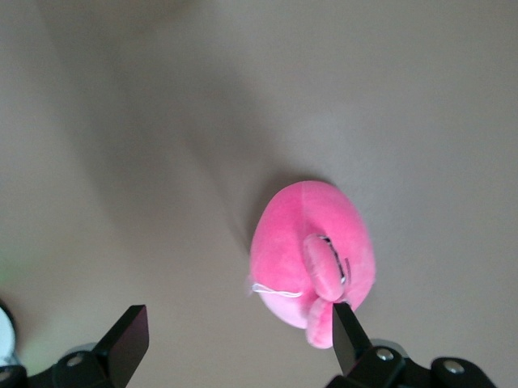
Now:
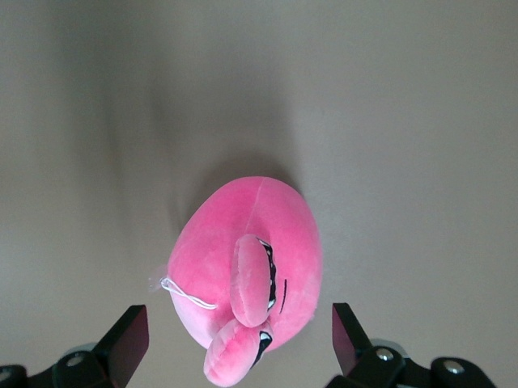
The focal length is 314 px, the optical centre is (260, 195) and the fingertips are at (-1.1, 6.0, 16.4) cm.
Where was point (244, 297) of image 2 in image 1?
[325, 281]
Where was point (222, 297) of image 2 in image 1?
[303, 285]
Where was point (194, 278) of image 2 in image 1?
[277, 277]
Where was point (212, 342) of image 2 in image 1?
[308, 319]
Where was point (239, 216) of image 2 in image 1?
[296, 220]
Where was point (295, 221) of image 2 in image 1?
[339, 211]
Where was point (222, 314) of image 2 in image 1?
[308, 298]
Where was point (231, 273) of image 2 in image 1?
[307, 266]
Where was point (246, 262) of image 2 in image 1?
[317, 256]
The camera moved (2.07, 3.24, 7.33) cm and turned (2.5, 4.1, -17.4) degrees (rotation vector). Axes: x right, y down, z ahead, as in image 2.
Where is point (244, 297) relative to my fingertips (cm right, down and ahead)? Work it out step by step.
Same point in image 1: (325, 281)
Lens distortion: small
With the camera's turn undone = (325, 281) rotated by (-2.5, -4.1, 17.4) degrees = (272, 307)
Shift in x = 272 − 244 = 28 px
Pixels from centre = 272 − 260 = 12 px
Depth = (focal length × move right − pixels from centre × move ahead) ÷ shift = (314 × 2.07 − 12 × 7.33) ÷ 28 = (649.98 − 87.96) ÷ 28 = 562.02 ÷ 28 = 20.1 cm
Right of the camera = (x − centre x) × depth ÷ focal length = (244 − 260) × 20.1 ÷ 314 = -1.0 cm
Down from the camera = (y − centre y) × depth ÷ focal length = (297 − 195) × 20.1 ÷ 314 = 6.5 cm
Offset = (right, down, depth) − fingertips = (-1.0, 6.5, 20.1) − (-1.1, 6.0, 16.4) = (0.1, 0.5, 3.7) cm
If I closed now, would that point be between the fingertips? no
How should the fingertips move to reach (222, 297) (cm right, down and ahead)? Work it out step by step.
Same point in image 1: (303, 285)
Lens distortion: small
With the camera's turn undone = (303, 285) rotated by (-2.5, -4.1, 17.4) degrees = (250, 305)
Shift in x = 250 − 222 = 28 px
Pixels from centre = 250 − 260 = -10 px
Depth = (focal length × move right − pixels from centre × move ahead) ÷ shift = (314 × 2.07 − (-10) × 7.33) ÷ 28 = (649.98 − (-73.3)) ÷ 28 = 723.28 ÷ 28 = 25.8 cm
Right of the camera = (x − centre x) × depth ÷ focal length = (222 − 260) × 25.8 ÷ 314 = -3.1 cm
Down from the camera = (y − centre y) × depth ÷ focal length = (297 − 195) × 25.8 ÷ 314 = 8.4 cm
Offset = (right, down, depth) − fingertips = (-3.1, 8.4, 25.8) − (-1.1, 6.0, 16.4) = (-2.0, 2.4, 9.4) cm
If I closed now, would that point be between the fingertips? no
